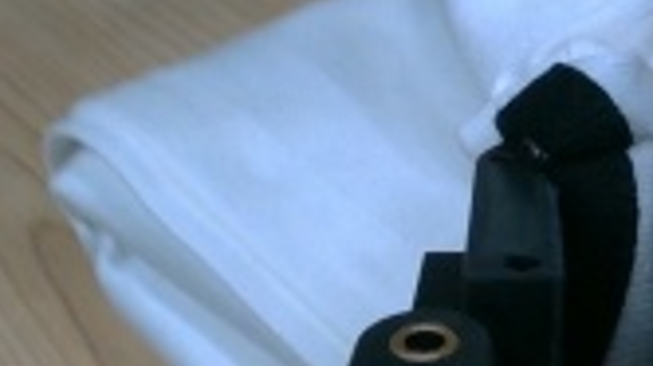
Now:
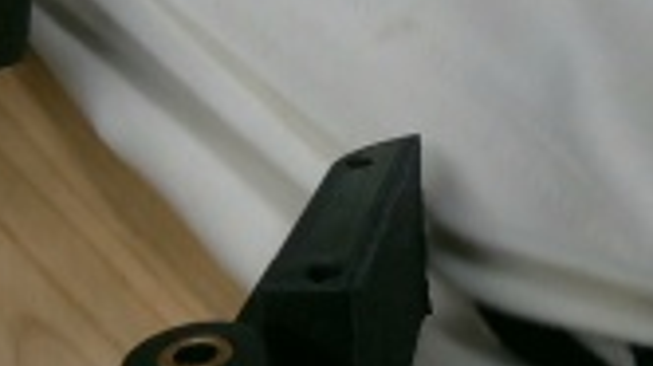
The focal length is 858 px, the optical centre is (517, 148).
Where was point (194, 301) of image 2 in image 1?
hidden
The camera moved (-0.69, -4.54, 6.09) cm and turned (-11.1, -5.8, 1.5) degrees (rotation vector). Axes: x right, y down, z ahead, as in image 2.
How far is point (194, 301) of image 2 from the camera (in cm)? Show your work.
Match in image 1: hidden, so can't triangulate
Depth by eye ~ 13.1 cm
